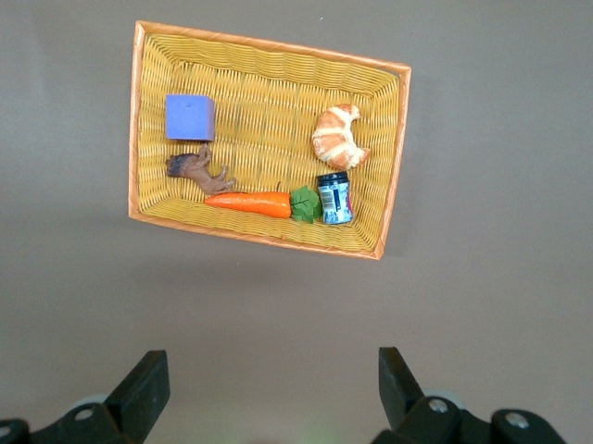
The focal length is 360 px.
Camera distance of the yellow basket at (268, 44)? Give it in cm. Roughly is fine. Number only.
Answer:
50
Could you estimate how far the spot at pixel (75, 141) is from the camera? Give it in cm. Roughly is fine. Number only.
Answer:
59
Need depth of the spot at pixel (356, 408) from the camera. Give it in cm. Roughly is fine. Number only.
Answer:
66
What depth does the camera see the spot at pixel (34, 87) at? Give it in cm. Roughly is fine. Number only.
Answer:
57
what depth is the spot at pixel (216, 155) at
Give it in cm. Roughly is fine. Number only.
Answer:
59
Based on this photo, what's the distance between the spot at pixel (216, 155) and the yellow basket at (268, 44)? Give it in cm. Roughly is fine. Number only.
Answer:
19
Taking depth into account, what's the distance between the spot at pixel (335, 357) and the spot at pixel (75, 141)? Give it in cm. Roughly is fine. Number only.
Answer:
58
